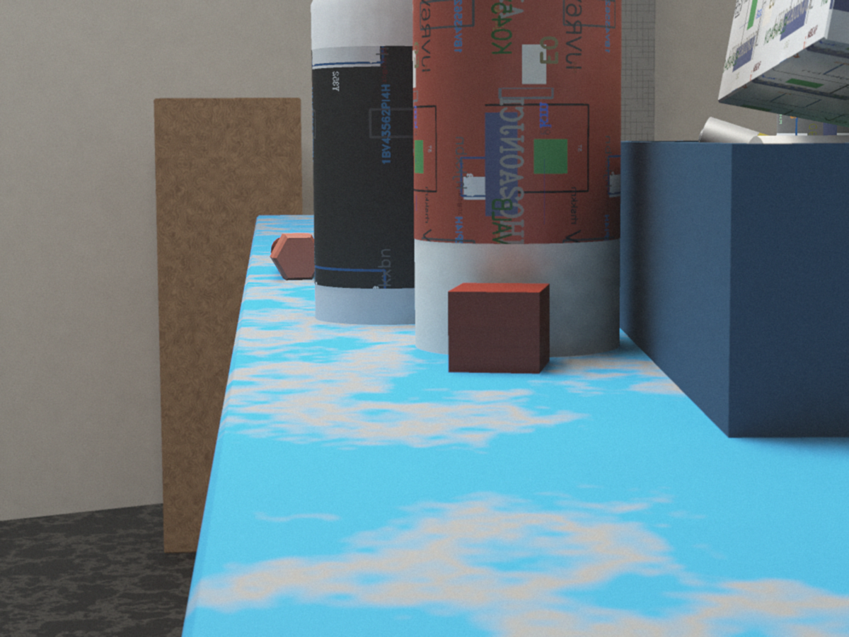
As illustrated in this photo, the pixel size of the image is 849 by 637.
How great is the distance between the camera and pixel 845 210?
431 mm

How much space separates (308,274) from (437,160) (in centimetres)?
33.8

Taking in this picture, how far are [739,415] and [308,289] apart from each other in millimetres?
463

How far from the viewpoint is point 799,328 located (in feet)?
1.424

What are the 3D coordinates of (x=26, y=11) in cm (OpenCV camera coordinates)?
(-89.2, -68.7, 382.4)

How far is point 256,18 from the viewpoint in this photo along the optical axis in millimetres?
4077

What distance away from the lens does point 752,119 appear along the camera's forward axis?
478.3 cm

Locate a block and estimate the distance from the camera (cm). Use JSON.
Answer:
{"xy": [499, 328], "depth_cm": 55.8}

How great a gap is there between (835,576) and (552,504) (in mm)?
75

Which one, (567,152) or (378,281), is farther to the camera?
(378,281)

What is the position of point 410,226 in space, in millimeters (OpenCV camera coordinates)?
(-6, -38, 706)

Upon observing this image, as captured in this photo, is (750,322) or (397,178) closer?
(750,322)

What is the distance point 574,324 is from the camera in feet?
1.976

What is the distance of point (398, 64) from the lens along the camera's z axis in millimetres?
697

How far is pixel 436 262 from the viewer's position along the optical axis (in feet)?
2.002

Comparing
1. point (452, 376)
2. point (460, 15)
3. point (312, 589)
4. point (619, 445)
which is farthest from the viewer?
point (460, 15)

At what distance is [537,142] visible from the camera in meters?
0.591

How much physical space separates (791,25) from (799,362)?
139 millimetres
